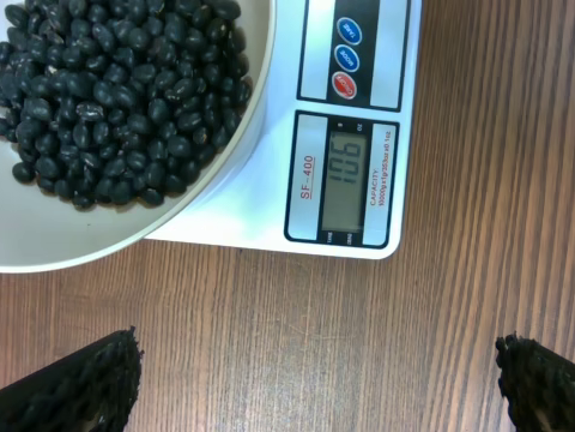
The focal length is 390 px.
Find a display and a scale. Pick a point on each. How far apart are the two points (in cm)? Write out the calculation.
Display: at (343, 202), depth ≈ 20.4 cm
Scale: at (310, 199), depth ≈ 20.2 cm
Offset across the image ≈ 1.7 cm
Depth offset = 20.4 - 20.2 = 0.2 cm
Distance = √(offset across the image² + depth offset²) = √(1.7² + 0.2²) = 1.7 cm
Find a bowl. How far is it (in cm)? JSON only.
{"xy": [18, 232], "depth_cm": 15.1}
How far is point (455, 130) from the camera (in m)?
0.219
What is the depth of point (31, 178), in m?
0.178
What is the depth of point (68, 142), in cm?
17.0
